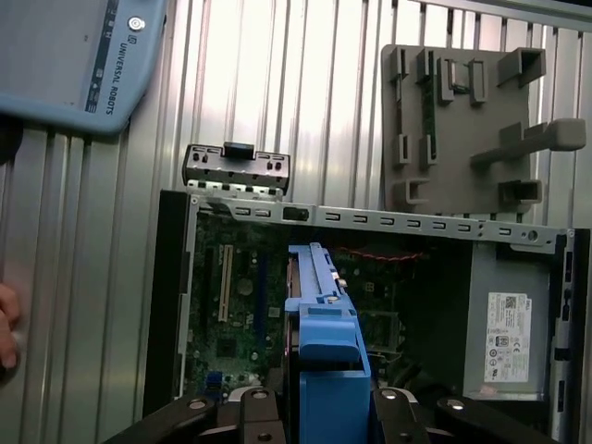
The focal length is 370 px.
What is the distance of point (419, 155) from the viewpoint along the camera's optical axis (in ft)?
1.530

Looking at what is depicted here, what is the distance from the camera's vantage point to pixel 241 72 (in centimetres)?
44.7

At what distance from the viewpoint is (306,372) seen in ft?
0.366

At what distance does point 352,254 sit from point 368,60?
0.252 metres

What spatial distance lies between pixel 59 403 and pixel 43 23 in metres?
0.421

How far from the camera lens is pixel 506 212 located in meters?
0.491

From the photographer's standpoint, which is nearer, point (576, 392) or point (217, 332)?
point (576, 392)

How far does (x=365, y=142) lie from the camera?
0.469 m

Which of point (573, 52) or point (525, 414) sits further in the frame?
point (573, 52)

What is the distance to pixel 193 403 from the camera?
104 mm

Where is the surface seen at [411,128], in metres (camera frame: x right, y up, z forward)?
(0.147, 0.126, 0.466)

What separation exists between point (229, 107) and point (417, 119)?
0.780 feet

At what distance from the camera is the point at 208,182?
314 millimetres

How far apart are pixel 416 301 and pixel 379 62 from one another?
0.305 m

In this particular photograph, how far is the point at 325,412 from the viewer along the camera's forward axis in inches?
4.32

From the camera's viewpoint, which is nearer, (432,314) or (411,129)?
(432,314)

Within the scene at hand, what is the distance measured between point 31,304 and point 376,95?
0.482 m

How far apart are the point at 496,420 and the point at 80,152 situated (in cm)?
46.2

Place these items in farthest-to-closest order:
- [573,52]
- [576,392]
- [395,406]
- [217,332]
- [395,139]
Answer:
1. [573,52]
2. [395,139]
3. [217,332]
4. [576,392]
5. [395,406]

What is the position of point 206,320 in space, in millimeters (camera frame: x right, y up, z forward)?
(-102, -106, 415)

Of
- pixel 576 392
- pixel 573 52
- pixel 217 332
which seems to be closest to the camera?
pixel 576 392

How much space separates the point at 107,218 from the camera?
0.422 m

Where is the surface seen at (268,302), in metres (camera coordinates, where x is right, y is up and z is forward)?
(-0.032, -0.089, 0.429)
